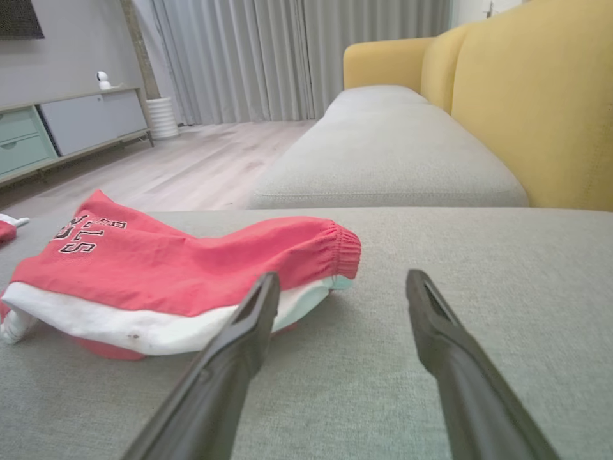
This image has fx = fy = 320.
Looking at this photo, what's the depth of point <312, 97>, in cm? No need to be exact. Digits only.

357

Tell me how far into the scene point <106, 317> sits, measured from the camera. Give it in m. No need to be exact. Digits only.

0.19

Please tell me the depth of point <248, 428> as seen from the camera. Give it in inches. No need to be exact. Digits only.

6

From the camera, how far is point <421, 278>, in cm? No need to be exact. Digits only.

10

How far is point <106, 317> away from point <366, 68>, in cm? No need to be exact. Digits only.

280

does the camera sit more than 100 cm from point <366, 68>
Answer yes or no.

Yes

